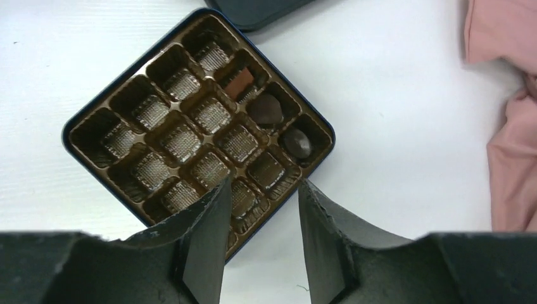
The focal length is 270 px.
<question>Tell the distance of the fingers tips to the dark blue gridded box at (166, 133).</question>
<answer>0.17 meters</answer>
